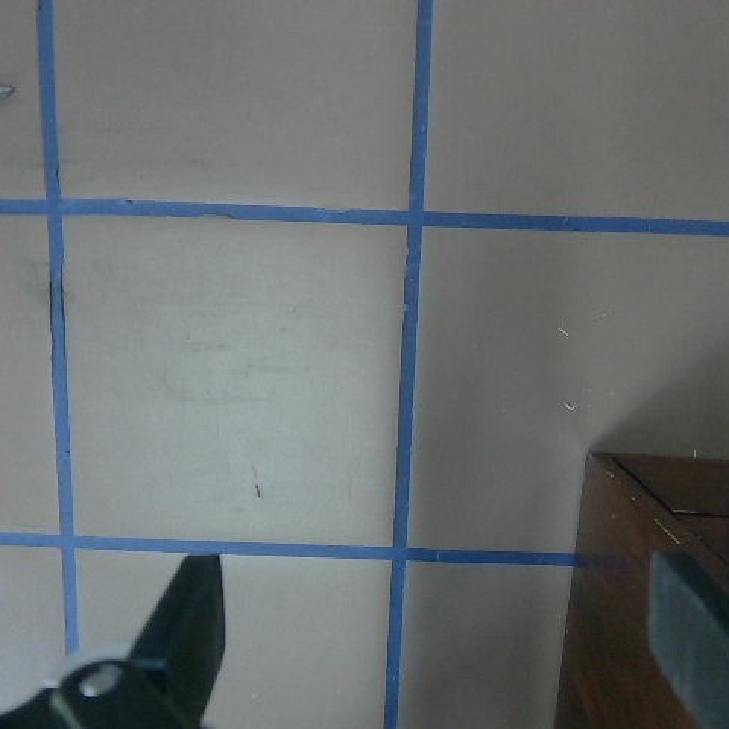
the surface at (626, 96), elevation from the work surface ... 0 cm
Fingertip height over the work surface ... 33 cm
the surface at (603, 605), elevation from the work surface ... 6 cm
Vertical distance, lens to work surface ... 48 cm
